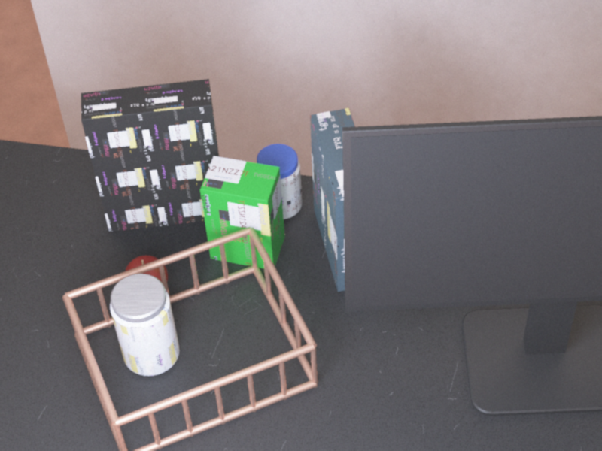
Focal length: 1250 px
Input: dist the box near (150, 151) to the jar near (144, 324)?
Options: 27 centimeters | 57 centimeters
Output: 27 centimeters
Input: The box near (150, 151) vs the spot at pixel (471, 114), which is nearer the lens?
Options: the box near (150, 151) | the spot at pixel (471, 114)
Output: the box near (150, 151)
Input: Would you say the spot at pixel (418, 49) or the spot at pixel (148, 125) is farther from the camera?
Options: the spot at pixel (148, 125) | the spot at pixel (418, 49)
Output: the spot at pixel (418, 49)
